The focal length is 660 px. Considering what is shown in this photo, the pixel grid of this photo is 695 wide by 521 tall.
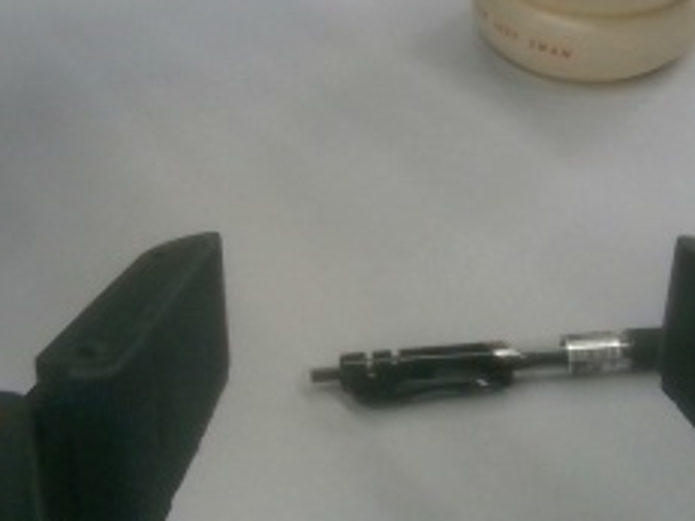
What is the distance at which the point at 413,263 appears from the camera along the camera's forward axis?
0.225 metres

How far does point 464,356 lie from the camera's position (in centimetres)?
19.0

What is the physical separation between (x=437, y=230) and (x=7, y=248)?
0.161m

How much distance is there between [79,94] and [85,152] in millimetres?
42

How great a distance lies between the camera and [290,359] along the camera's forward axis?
20.8cm

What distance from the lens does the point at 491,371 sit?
0.617ft

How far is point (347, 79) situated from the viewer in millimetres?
293

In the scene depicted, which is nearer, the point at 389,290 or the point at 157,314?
the point at 157,314

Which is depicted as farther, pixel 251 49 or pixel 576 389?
pixel 251 49

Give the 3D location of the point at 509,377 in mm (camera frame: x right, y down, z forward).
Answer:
(47, 34, 190)

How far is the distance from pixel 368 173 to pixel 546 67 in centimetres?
8.8

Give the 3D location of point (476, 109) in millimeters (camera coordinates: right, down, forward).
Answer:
(55, -63, 270)

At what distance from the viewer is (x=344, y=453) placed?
18.8 centimetres

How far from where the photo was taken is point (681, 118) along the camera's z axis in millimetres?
254

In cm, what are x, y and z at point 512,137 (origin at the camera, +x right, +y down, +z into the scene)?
(6.7, -5.0, 25.8)

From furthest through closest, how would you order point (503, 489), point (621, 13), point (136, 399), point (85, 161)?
point (85, 161) > point (621, 13) > point (503, 489) > point (136, 399)

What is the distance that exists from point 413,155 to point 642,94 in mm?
101

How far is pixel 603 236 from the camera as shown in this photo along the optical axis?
22.3 centimetres

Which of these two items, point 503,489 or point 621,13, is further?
point 621,13

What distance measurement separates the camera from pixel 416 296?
0.711 feet

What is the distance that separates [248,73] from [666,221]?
191 mm

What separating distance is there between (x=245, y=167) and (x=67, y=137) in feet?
0.281

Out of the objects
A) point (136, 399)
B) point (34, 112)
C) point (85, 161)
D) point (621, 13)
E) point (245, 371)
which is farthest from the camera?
point (34, 112)
